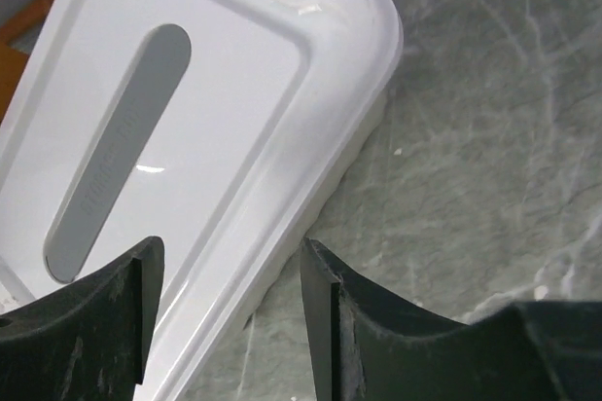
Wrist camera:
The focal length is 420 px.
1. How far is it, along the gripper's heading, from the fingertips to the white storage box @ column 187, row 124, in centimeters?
9.0 centimeters
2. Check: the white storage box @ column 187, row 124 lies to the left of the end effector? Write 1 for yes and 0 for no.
1
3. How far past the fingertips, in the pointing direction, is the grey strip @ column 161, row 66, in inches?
4.7 inches
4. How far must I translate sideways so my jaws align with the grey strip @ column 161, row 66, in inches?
1.6 inches left
